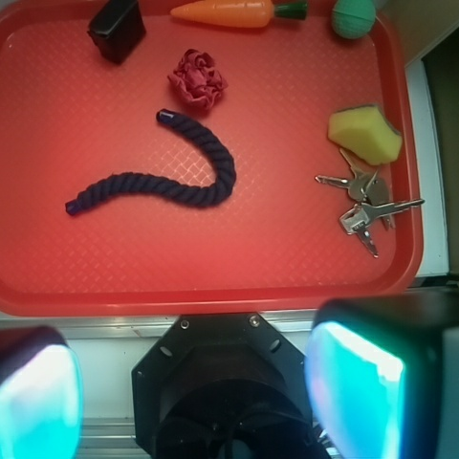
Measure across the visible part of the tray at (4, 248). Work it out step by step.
True span ~ 26.9 cm
Edges: (193, 25), (193, 312)
Apparent span = 312 - 25 = 287 px
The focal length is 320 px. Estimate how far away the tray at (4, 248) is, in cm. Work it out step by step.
Depth = focal length * true span / apparent span = 320 * 26.9 / 287 = 30.0 cm
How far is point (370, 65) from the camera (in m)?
0.298
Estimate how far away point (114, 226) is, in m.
0.281
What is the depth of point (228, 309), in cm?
26.8
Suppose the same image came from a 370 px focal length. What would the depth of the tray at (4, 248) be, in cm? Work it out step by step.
Depth = focal length * true span / apparent span = 370 * 26.9 / 287 = 34.7 cm
